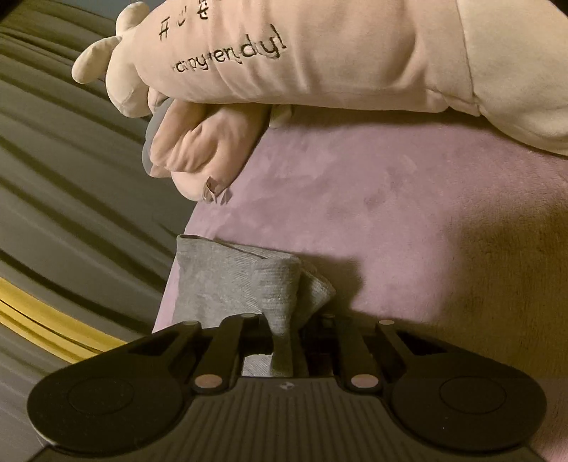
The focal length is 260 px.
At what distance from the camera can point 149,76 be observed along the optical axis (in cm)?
21.9

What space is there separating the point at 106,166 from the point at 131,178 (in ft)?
0.47

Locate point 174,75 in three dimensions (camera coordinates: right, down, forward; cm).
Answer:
(-10.6, -15.4, 19.1)

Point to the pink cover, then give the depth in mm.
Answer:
[408,199], 137 mm

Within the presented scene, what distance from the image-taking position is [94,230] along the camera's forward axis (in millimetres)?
948

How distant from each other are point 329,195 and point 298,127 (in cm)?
13.7

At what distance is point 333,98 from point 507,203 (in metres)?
0.12

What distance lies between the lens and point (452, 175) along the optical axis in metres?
0.12

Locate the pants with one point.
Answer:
(241, 281)

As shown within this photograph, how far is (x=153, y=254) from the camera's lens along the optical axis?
1.11 meters

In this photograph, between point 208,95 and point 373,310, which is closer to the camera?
point 373,310

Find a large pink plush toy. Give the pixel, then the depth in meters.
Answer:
(320,57), 0.113 meters

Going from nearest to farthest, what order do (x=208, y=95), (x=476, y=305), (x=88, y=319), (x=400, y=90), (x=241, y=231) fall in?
(x=476, y=305) < (x=400, y=90) < (x=208, y=95) < (x=241, y=231) < (x=88, y=319)

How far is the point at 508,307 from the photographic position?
0.08 metres

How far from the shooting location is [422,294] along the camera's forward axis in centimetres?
11.0

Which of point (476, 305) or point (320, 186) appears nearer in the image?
point (476, 305)

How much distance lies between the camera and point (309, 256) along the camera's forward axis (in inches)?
7.21

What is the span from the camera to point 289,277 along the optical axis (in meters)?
0.11

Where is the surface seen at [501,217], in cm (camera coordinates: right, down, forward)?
(9.7, -1.1, 9.1)

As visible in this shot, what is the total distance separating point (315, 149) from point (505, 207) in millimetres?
178
